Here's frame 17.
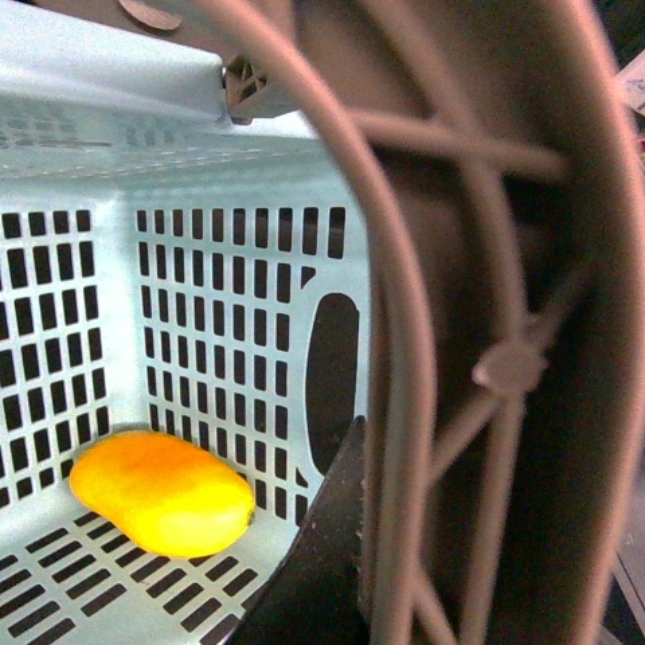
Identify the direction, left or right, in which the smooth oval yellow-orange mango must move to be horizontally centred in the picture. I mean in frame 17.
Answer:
right
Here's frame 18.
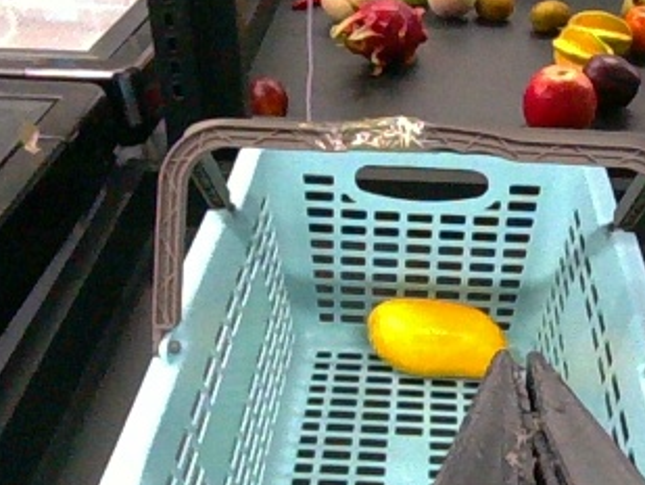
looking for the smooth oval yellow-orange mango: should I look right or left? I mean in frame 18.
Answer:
right
